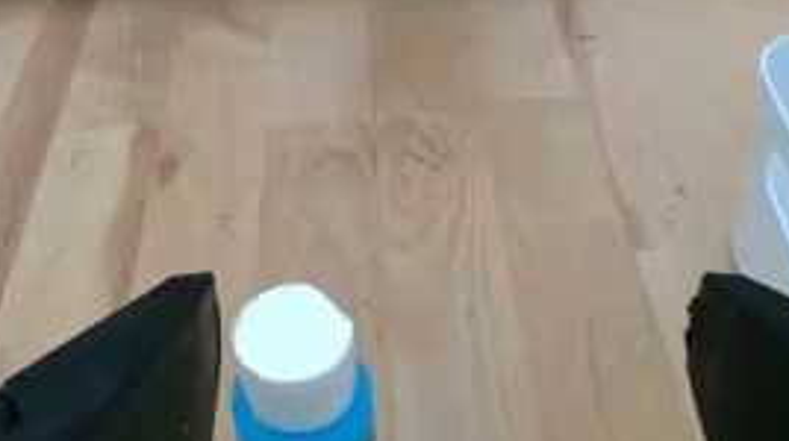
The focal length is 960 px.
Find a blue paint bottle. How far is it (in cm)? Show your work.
Position in the image: (304, 380)
Edges: (239, 439), (372, 439)
Size in the image = 372 − 239 = 133 px
Physical size ≈ 3.1 cm
Depth = focal length × physical size / size in the image = 960 × 3.1 / 133 = 22.4 cm
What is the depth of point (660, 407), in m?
0.307
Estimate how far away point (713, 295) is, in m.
0.100
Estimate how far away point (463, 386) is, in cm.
31.5
